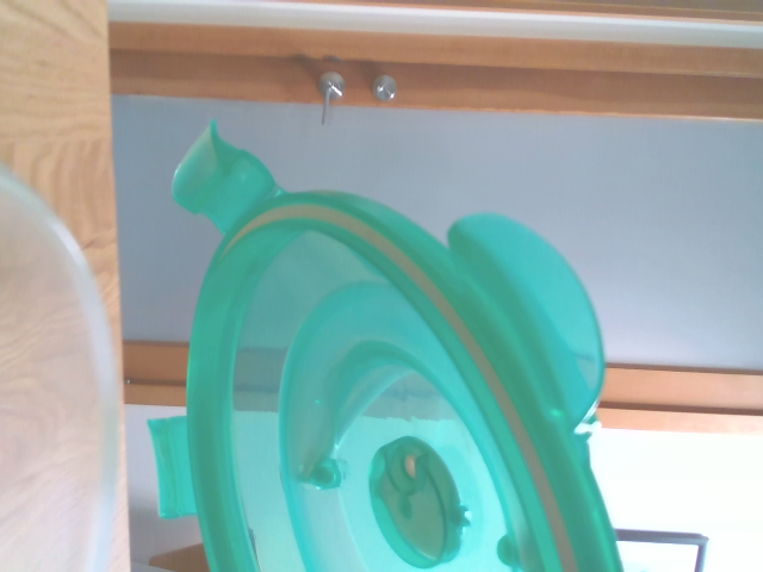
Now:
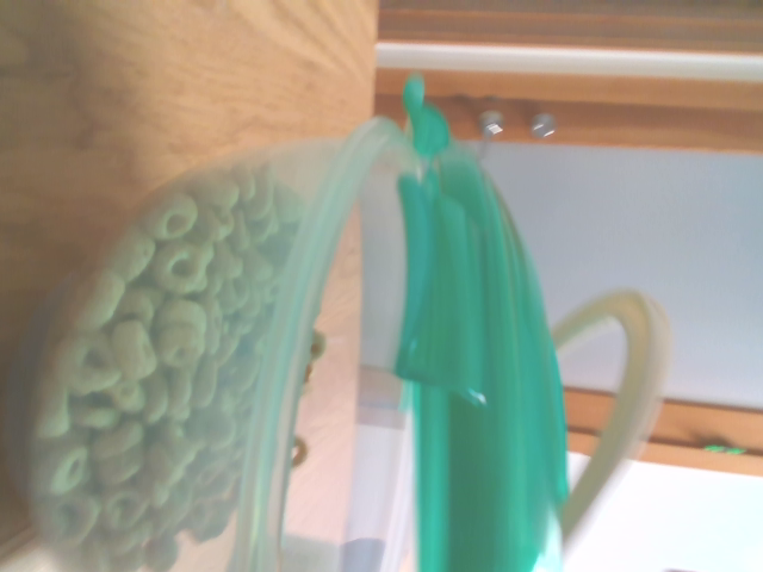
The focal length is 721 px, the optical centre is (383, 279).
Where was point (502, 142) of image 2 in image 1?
[345, 105]
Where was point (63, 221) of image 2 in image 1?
out of view
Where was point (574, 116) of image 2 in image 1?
[414, 78]
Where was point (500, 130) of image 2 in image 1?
[341, 93]
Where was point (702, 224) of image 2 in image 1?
[538, 185]
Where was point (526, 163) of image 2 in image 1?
[370, 127]
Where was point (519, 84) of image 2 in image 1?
[359, 44]
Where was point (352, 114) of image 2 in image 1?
[66, 79]
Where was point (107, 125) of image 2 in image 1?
out of view
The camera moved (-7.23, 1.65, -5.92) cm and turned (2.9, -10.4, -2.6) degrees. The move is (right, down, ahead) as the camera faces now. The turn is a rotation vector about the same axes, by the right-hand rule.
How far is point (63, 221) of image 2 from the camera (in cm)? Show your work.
Same point in image 1: out of view, so can't triangulate
Depth ≈ 21.9 cm
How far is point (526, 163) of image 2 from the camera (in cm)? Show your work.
Same point in image 1: (370, 127)
Lens distortion: small
Without the rotation = (370, 127) rotated by (-2.9, 10.4, 2.6) degrees = (508, 166)
Shift in x = 508 - 526 = -18 px
Pixels from centre = 508 - 383 = 125 px
Depth = (focal length * move right - pixels from centre * move ahead) / shift = (721 * (-7.23) - 125 * (-5.92)) / (-18) = (-5212.83 - (-740)) / (-18) = -4472.83 / (-18) = 248.5 cm
